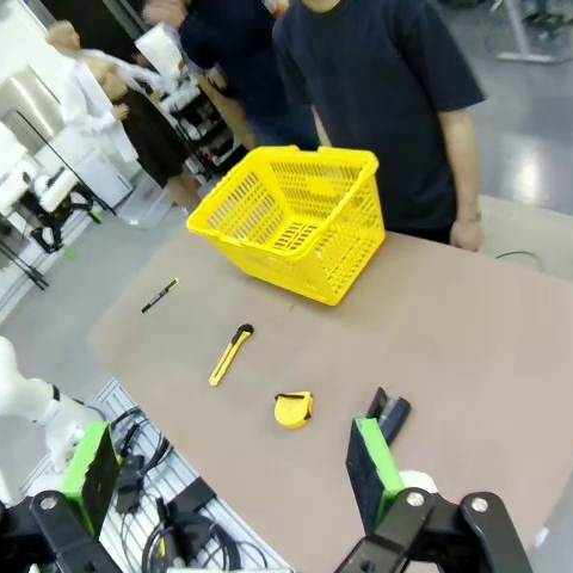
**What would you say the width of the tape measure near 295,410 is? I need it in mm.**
65 mm

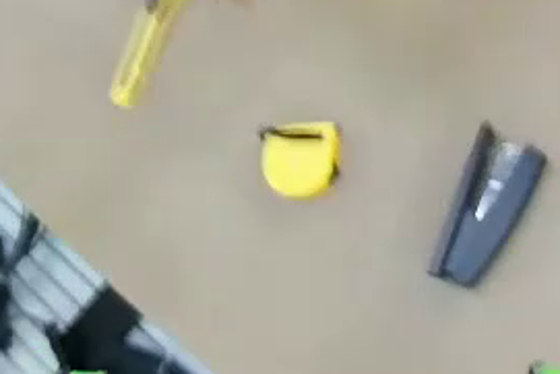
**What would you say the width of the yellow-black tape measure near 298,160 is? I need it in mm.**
65 mm

